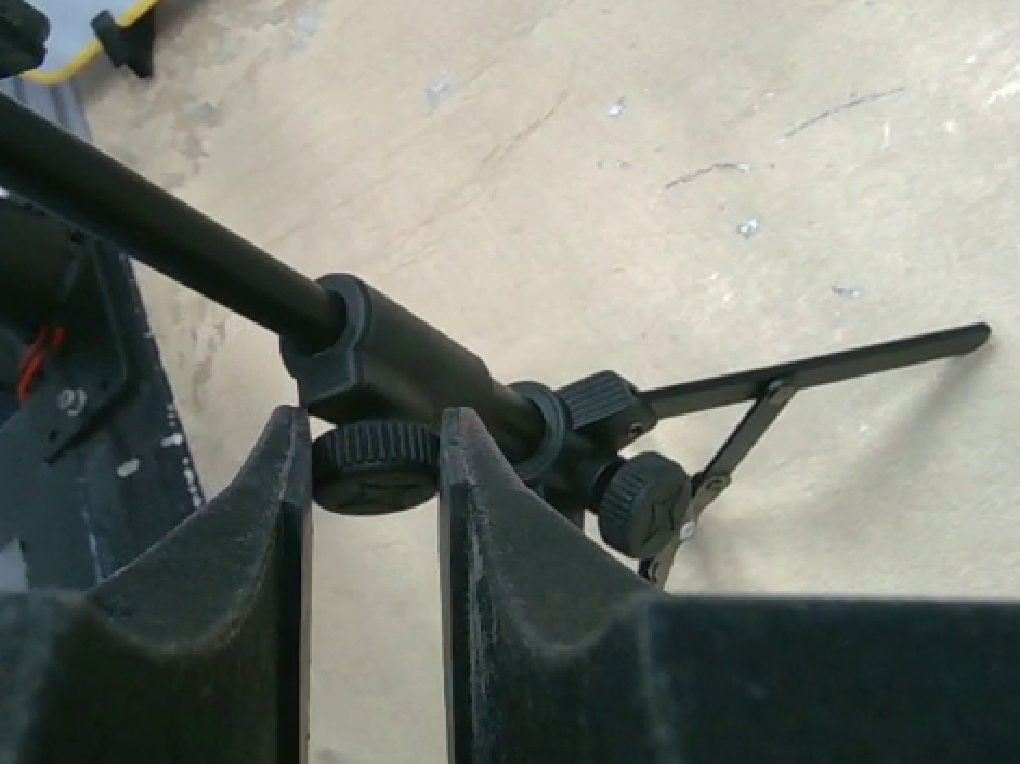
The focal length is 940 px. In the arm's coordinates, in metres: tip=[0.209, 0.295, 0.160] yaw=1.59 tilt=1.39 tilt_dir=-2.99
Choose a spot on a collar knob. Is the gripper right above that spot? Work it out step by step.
Collar knob: at (375, 466)
Going straight down, the gripper lands at: (382, 425)
Gap right in the picture ≈ 0.004 m
Gap up in the picture ≈ -0.010 m
Picture right, in the arm's axes = (cos(yaw), sin(yaw)) = (cos(1.59), sin(1.59)) = (-0.019, 1.000)
Picture up, in the arm's axes = (-sin(yaw), cos(yaw)) = (-1.000, -0.019)
Move = gap right × picture right + gap up × picture up = 0.004 × (-0.019, 1.000) + (-0.010) × (-1.000, -0.019) = (0.010, 0.004) m
Goal = tip + move = (0.209, 0.295) + (0.010, 0.004) = (0.219, 0.299) m
Length of the move = √(0.010² + 0.004²) = 0.011 m
Lined up (within 0.02 m)? 0.011 < 0.02, so yes
